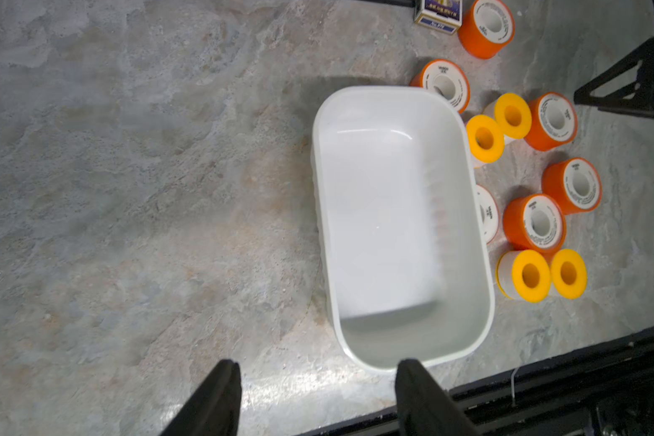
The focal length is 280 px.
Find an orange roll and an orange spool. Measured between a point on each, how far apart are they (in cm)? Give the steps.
Orange roll: at (487, 28), depth ≈ 37.5 cm
Orange spool: at (534, 225), depth ≈ 36.8 cm
Gap in the image plane ≈ 25.2 cm
Depth gap = 37.5 - 36.8 = 0.7 cm
Total distance = √(gap in the image plane² + depth gap²) = √(25.2² + 0.7²) = 25.2 cm
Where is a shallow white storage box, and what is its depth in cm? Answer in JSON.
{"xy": [403, 246], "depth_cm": 32.2}
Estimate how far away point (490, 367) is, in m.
0.328
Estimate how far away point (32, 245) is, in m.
0.247
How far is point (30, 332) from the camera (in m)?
0.238
